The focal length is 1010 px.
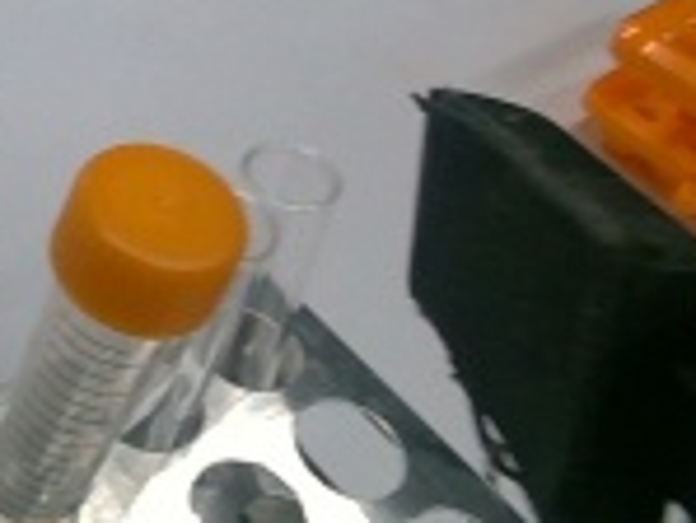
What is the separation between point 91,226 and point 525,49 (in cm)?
36.1

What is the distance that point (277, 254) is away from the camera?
156 millimetres

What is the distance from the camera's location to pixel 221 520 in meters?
0.153

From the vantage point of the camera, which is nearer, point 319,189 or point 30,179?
point 319,189

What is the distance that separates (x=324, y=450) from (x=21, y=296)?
119mm

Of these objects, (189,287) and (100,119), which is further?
(100,119)

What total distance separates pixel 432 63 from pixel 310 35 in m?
0.050

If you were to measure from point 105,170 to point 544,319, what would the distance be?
4.9 centimetres

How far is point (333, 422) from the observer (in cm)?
17.5

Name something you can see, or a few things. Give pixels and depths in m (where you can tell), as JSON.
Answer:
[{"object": "uncapped clear tube", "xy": [277, 226]}, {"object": "orange-capped tube", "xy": [114, 343], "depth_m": 0.114}]

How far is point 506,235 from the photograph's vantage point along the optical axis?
0.316 feet

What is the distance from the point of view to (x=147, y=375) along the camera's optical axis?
0.122 meters

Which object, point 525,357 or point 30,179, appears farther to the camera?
point 30,179

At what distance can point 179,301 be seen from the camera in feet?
0.362

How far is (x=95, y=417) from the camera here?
12.5 centimetres

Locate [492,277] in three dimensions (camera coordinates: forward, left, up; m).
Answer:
(0.099, -0.013, -0.001)

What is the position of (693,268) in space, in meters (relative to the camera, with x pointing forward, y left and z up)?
(0.083, -0.024, 0.000)

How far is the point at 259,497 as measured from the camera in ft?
0.521
